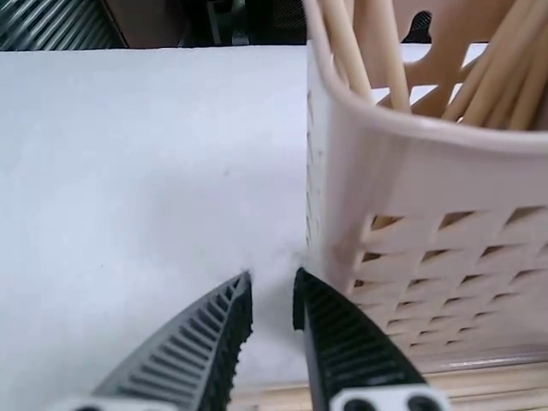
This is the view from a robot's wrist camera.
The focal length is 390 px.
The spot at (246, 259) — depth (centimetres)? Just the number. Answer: 23.8
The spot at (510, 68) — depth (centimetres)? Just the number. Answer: 11.2
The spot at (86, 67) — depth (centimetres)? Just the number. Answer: 37.8
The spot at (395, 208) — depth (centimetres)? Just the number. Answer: 8.9
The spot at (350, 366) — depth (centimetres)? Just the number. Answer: 8.4
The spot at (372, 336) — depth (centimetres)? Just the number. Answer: 9.5
